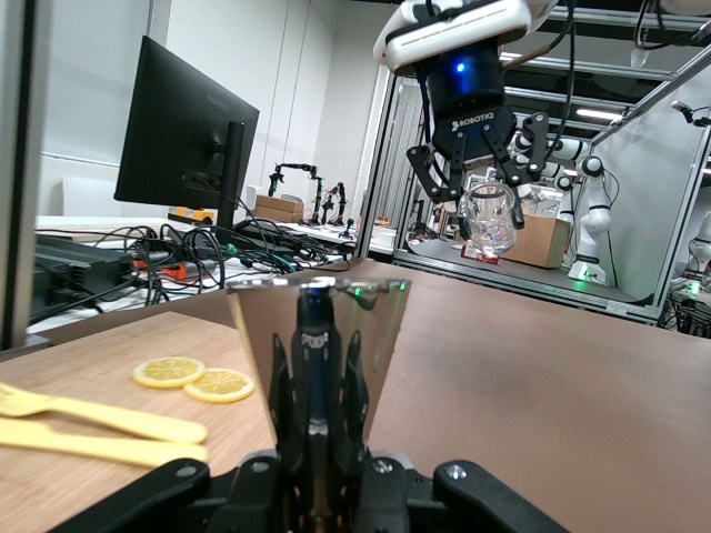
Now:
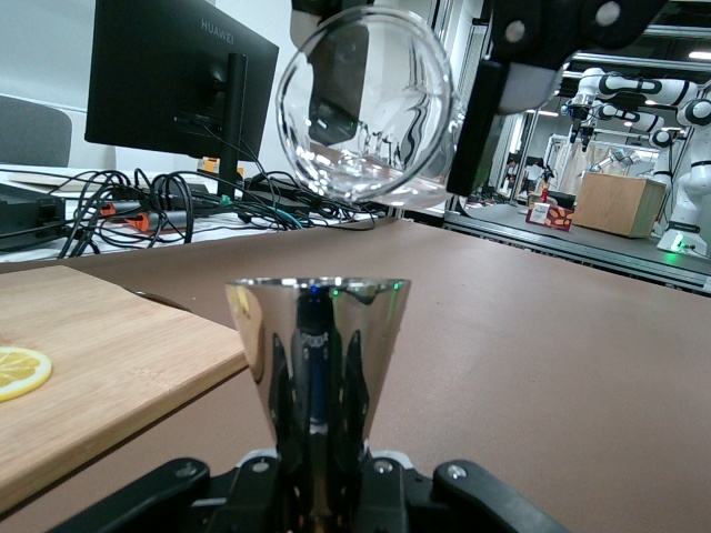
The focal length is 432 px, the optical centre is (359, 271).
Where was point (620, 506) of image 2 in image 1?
[585, 440]
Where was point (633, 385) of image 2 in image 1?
[576, 379]
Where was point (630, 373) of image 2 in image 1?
[572, 372]
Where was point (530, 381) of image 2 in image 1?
[514, 379]
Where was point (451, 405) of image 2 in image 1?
[475, 395]
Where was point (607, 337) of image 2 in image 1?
[551, 349]
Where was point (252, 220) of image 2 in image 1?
[253, 265]
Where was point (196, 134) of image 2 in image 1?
[196, 189]
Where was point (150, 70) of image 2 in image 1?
[169, 138]
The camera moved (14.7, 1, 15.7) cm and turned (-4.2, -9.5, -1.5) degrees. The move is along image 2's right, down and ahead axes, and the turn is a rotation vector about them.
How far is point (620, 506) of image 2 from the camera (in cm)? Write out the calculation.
In image 1: (585, 440)
Lens distortion: small
Corrected for the turn = (585, 440) rotated by (4.2, 9.5, 1.5) degrees = (673, 428)
Disparity in y = 428 - 506 = -78 px
Pixels from centre = 428 - 271 = 157 px
Depth = (focal length * move down - pixels from centre * move ahead) / disparity = (432 * 1 - 157 * 15.7) / (-78) = (432 - 2464.9) / (-78) = -2032.9 / (-78) = 26.1 cm
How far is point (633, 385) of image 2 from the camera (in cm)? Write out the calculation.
In image 1: (576, 379)
Lens distortion: small
Corrected for the turn = (576, 379) rotated by (4.2, 9.5, 1.5) degrees = (667, 362)
Disparity in x = 667 - 633 = 34 px
Pixels from centre = 667 - 359 = 308 px
Depth = (focal length * move right - pixels from centre * move ahead) / disparity = (432 * 14.7 - 308 * 15.7) / 34 = (6350.4 - 4835.6) / 34 = 1514.8 / 34 = 44.6 cm
